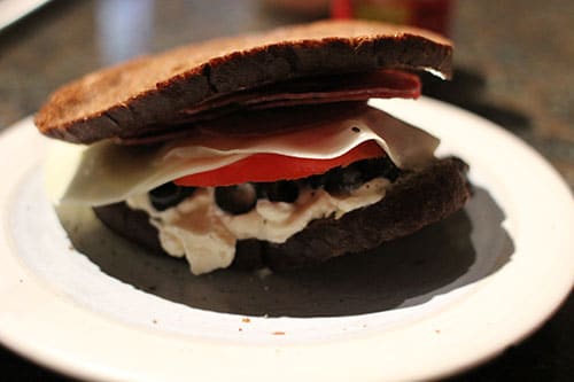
1. how far between the white cheese slice located at column 218, row 149 and the bottom bread slice located at column 332, row 233
It comes to 4.4 cm.
2. Tell me the distance between the camera and the white cheese slice located at column 218, row 149.
35.6 cm.
3. What's nearer the camera in this picture, the spot at pixel column 537, row 211 or the spot at pixel column 26, row 324?
The spot at pixel column 26, row 324, I think.
4. The red tomato slice located at column 276, row 166 — depth?
Around 35.2 cm.
5. Find the depth of the top bread slice located at column 231, row 72.
Looks like 33.6 cm.
6. Is the camera closer to the spot at pixel column 496, row 320 than to the spot at pixel column 136, row 195?
Yes
